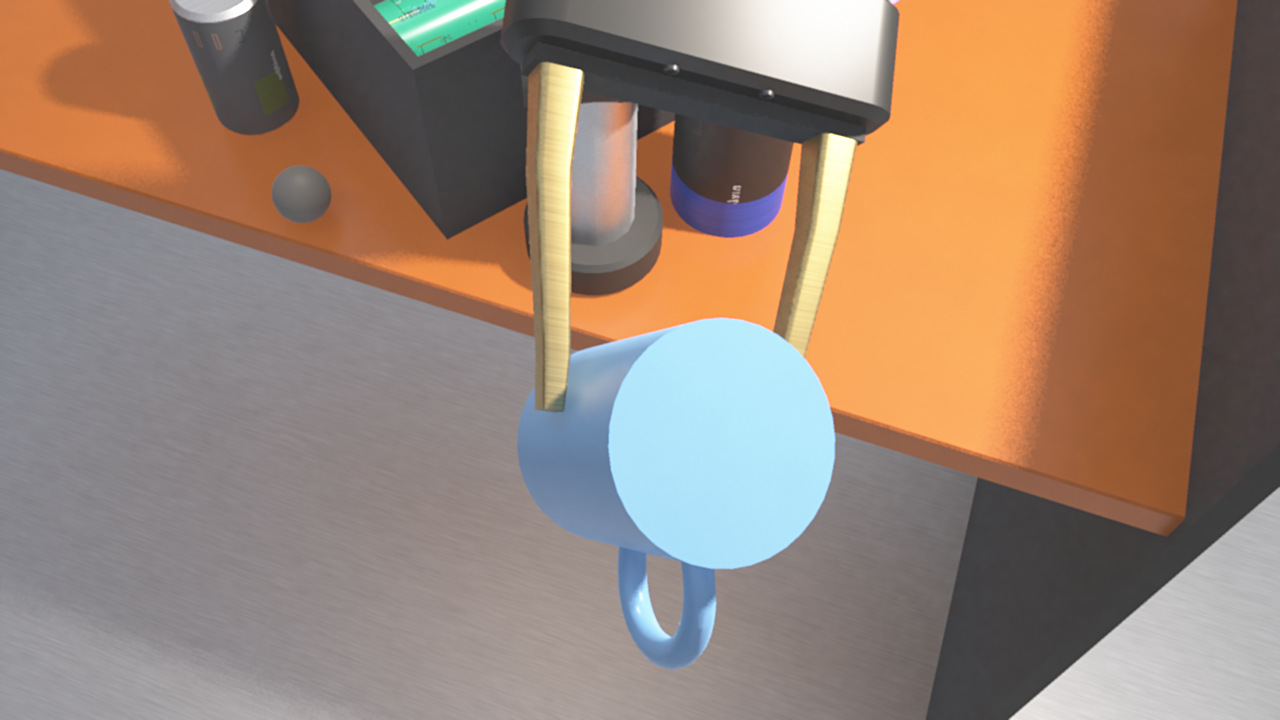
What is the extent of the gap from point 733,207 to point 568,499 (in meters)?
0.500

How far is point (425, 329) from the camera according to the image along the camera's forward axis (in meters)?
1.723

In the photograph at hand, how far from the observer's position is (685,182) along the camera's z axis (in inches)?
32.16

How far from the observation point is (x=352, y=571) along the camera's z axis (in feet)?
4.959

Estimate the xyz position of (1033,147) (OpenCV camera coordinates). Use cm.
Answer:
(31.8, -17.2, 90.1)

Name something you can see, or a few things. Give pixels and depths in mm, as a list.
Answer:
- ball (301, 194): 810 mm

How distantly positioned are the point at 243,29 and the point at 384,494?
884 mm

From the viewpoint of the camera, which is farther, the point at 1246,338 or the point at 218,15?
the point at 218,15

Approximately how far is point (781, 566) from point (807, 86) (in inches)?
48.41

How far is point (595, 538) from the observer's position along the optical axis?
37.0cm

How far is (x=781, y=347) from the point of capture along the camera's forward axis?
1.057 ft

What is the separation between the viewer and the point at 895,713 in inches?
56.10

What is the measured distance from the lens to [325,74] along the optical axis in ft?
2.946

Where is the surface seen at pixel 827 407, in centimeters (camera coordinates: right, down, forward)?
(5.5, 1.4, 32.6)

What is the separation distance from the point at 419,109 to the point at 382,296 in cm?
106.4

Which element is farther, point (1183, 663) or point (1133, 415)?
point (1183, 663)

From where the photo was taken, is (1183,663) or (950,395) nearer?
(950,395)

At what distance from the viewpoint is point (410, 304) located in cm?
174.8
